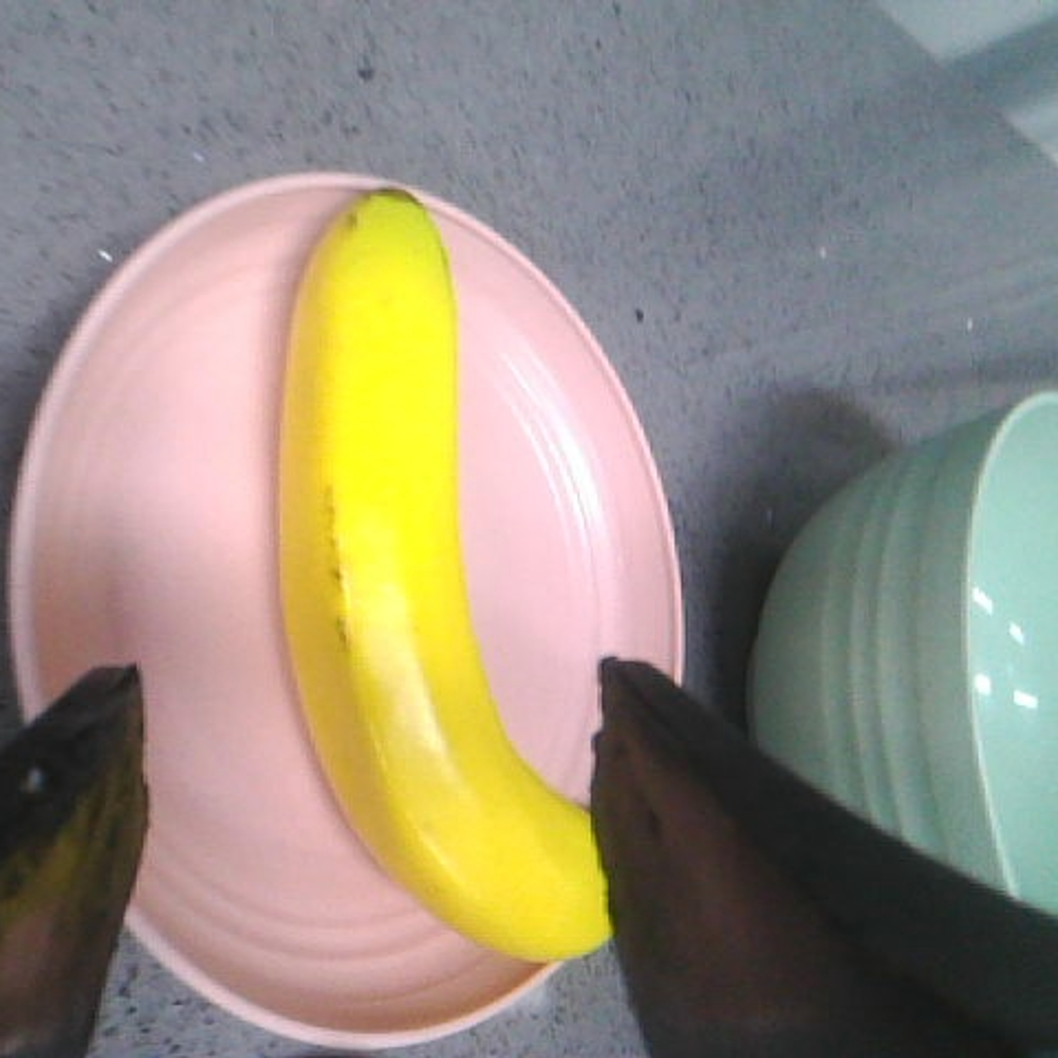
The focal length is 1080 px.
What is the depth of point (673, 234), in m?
0.387
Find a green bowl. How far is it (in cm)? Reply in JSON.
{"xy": [911, 688], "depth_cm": 27.4}
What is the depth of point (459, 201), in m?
0.320
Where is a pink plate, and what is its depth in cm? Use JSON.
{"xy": [142, 519], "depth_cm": 22.9}
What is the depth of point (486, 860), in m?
0.234
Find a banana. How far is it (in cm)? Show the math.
Location: (441, 799)
Endpoints: (315, 247), (492, 946)
Span in the image = sqrt((492 - 315)**2 + (946 - 247)**2) = 721 px
True span ~ 16.2 cm
Depth = focal length * true span / span in the image = 1080 * 16.2 / 721 = 24.3 cm
